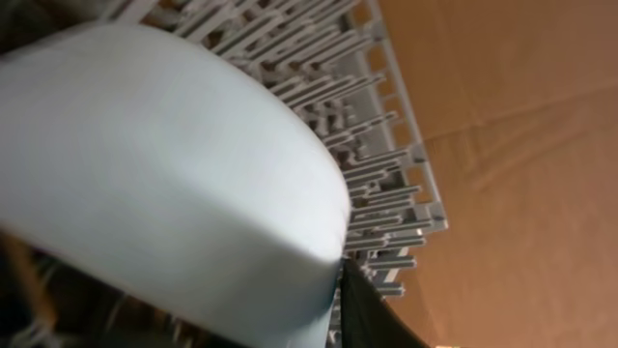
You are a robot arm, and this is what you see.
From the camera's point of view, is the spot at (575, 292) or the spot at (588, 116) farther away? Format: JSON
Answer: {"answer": "spot at (575, 292)"}
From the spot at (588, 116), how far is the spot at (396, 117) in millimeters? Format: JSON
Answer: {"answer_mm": 252}
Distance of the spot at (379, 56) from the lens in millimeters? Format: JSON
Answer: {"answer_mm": 459}
